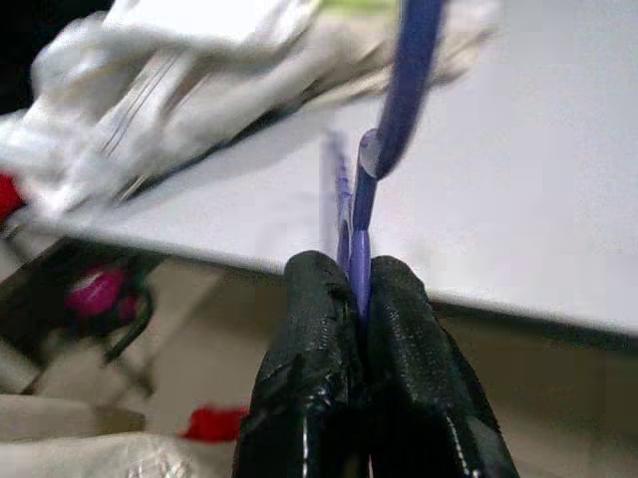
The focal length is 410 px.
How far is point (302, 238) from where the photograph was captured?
25.3 cm

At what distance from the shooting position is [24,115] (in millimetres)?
439

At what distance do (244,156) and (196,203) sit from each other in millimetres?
70

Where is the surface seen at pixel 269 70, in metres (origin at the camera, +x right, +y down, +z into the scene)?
(-0.047, -0.157, 0.386)

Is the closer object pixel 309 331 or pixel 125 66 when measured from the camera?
pixel 309 331

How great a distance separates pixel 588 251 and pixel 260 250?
174mm

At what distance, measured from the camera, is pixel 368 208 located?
84 mm

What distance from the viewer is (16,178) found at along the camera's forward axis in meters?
0.45

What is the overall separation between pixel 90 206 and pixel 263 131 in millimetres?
187

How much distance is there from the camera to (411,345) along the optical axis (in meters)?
0.06

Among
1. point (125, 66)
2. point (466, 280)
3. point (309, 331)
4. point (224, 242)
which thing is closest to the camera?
point (309, 331)

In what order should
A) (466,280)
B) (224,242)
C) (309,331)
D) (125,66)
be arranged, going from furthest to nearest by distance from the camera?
1. (125,66)
2. (224,242)
3. (466,280)
4. (309,331)

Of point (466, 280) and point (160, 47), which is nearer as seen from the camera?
point (466, 280)

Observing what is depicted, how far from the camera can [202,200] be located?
33.7cm

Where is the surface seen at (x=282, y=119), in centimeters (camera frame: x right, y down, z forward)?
(-3.7, -12.0, 41.9)

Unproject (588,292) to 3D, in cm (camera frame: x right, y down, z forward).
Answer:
(10.8, 2.3, 16.2)

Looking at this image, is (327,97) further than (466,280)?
Yes

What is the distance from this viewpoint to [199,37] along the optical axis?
0.36m

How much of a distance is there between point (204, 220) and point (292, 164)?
8.4 centimetres

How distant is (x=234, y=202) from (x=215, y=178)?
55 millimetres

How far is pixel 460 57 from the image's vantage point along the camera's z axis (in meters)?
0.40

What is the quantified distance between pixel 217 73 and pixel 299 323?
36.7 cm

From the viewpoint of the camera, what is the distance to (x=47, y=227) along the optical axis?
0.40 metres
